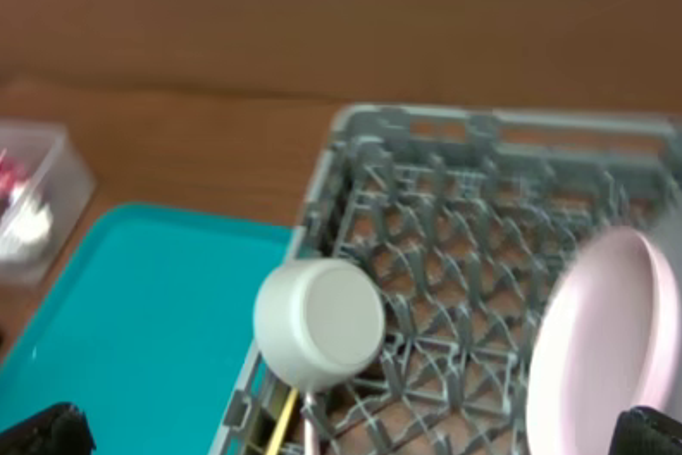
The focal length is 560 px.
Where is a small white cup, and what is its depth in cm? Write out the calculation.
Location: (317, 302)
Opposite edges: (258, 347), (376, 294)
Apparent size = sqrt((376 - 258)^2 + (347 - 294)^2) = 129 px
Physical size ≈ 11.1 cm
Distance from the camera = focal length * physical size / apparent size = 560 * 11.1 / 129 = 48.2 cm
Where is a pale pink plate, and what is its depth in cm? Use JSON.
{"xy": [605, 359], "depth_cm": 42.6}
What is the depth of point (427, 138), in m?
0.61
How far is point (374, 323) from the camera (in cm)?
48.5
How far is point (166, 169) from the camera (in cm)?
75.8
